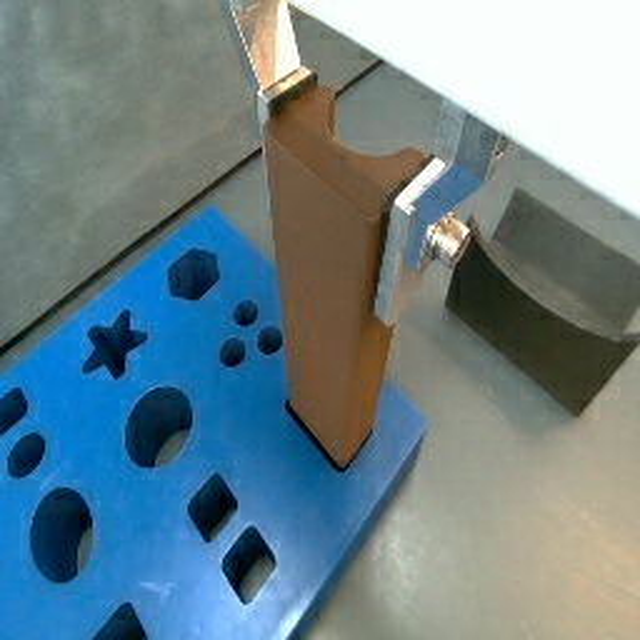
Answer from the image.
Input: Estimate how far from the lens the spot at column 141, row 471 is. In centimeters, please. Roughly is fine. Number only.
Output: 23
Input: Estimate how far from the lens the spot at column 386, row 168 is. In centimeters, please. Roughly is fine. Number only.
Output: 12
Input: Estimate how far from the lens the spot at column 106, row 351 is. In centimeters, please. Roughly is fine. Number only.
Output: 29
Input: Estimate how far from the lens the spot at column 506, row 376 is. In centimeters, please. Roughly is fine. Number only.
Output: 31
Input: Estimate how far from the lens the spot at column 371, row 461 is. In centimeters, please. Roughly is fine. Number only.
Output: 23
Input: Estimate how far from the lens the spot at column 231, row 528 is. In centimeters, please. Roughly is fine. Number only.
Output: 21
